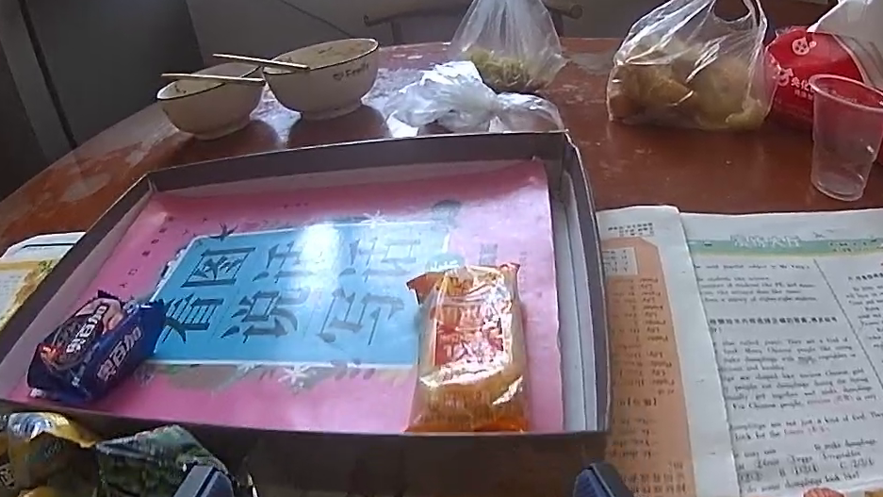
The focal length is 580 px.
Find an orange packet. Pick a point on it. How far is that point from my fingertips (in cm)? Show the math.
Where the fingertips would meet: pixel (412, 479), depth: about 12.9 cm
Orange packet: pixel (473, 369), depth: about 19.9 cm
Forward = object depth - fingertip depth = 19.9 - 12.9 = 7.0 cm
Right of the fingertips: about 2.2 cm
Down from the fingertips: about -2.0 cm
Straight-line distance = sqrt(forward^2 + right^2 + down^2) = sqrt(7.0^2 + 2.2^2 + (-2.0)^2) = 7.6 cm
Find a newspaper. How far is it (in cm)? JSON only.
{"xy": [861, 403], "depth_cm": 19.3}
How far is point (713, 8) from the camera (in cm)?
37.2
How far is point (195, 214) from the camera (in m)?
0.382
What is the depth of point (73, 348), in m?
0.252
